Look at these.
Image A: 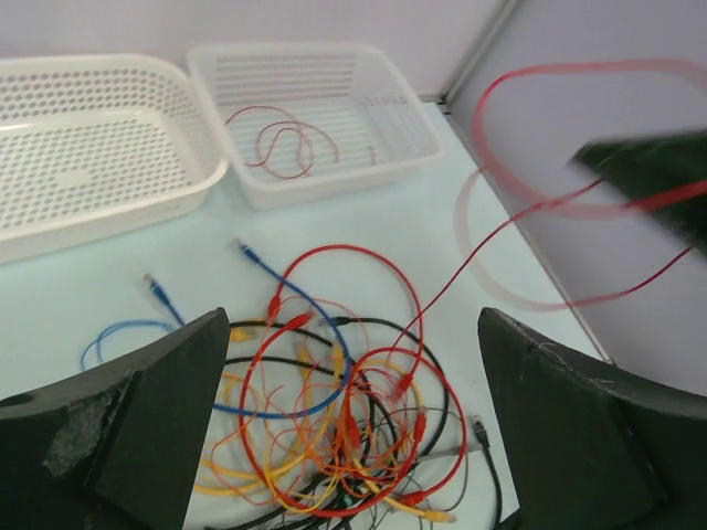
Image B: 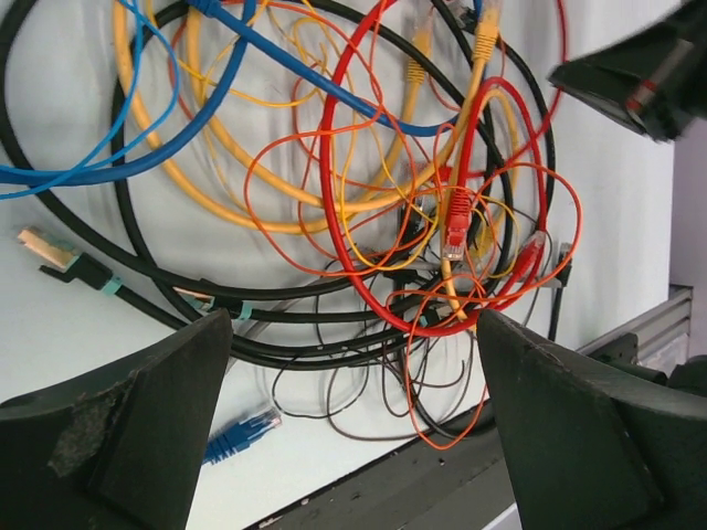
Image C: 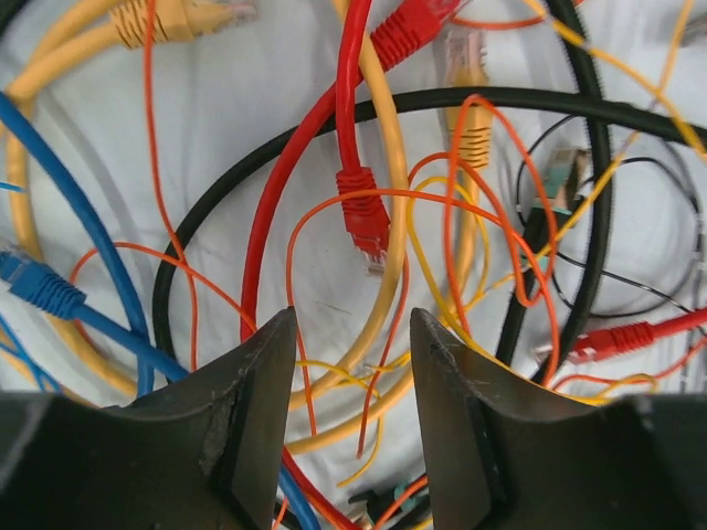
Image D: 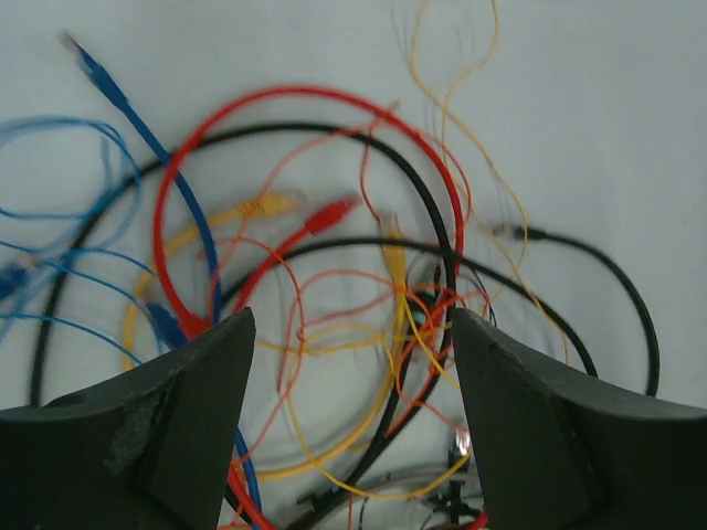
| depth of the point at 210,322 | 26 cm |
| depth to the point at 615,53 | 35 cm |
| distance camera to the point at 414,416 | 29 cm |
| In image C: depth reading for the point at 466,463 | 8 cm |
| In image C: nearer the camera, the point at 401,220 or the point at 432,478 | The point at 432,478 |
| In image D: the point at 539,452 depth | 8 cm |
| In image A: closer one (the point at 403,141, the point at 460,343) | The point at 460,343 |
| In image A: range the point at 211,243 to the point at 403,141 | 37 cm |
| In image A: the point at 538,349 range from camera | 10 cm |
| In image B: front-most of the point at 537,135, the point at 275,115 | The point at 275,115 |
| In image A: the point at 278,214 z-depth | 64 cm |
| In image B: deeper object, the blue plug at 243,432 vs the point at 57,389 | The blue plug at 243,432 |
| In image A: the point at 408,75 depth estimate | 87 cm |
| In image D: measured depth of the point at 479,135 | 32 cm |
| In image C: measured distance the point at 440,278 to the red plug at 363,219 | 4 cm |
